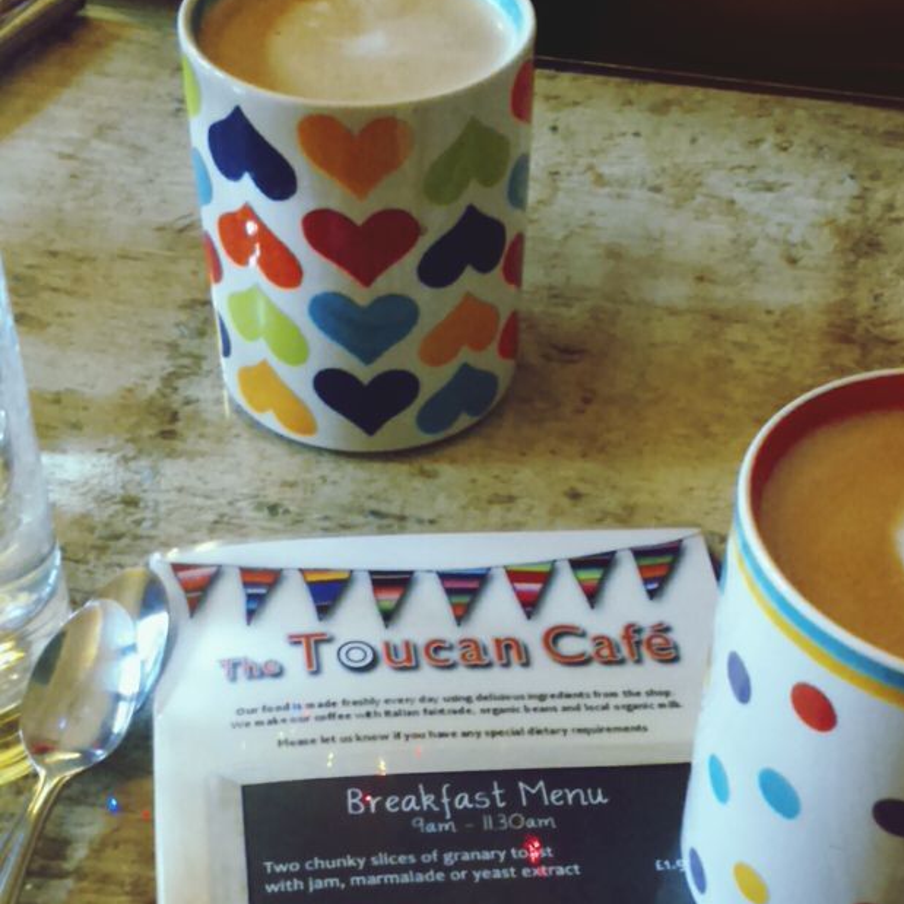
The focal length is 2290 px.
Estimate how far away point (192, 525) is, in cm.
54.7
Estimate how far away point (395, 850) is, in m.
0.467
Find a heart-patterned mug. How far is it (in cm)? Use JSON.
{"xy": [361, 181], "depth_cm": 51.1}
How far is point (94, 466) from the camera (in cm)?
56.0
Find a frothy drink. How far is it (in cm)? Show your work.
Pixel: (357, 28)
Endpoints: (199, 28), (510, 37)
Size in pixels = sqrt((510 - 199)^2 + (37 - 28)^2) = 311 px
Physical size ≈ 7.4 cm
Depth = focal length * physical size / size in pixels = 2290 * 7.4 / 311 = 54.5 cm
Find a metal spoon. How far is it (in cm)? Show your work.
Pixel: (145, 619)
Endpoints: (135, 567), (140, 709)
Size in pixels = sqrt((140 - 135)^2 + (709 - 567)^2) = 142 px
Physical size ≈ 3.2 cm
Depth = focal length * physical size / size in pixels = 2290 * 3.2 / 142 = 51.6 cm
